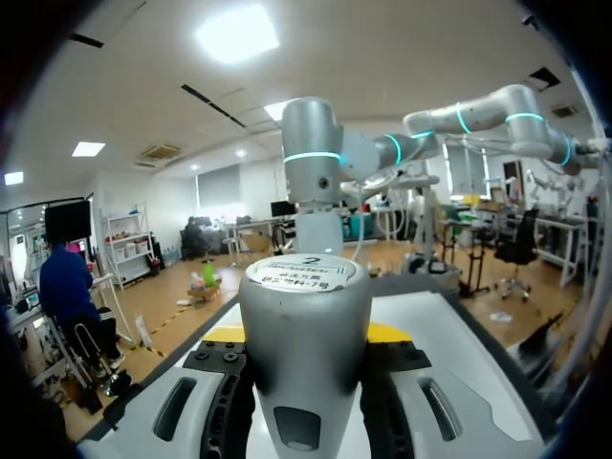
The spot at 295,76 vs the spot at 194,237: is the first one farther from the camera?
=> No
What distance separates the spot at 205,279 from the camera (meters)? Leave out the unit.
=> 2.40
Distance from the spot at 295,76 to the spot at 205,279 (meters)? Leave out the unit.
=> 2.84
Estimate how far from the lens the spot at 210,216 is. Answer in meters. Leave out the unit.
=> 5.07
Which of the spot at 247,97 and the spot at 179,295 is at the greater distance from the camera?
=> spot at 179,295
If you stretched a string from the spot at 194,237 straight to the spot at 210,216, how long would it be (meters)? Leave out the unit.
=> 0.74
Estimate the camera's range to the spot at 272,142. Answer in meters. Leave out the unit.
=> 4.05
